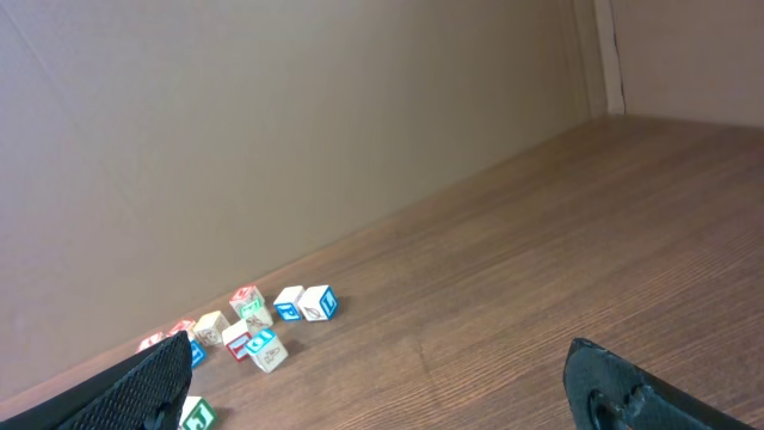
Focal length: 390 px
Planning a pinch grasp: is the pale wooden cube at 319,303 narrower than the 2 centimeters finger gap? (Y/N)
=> N
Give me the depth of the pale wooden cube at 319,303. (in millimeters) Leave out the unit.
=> 450
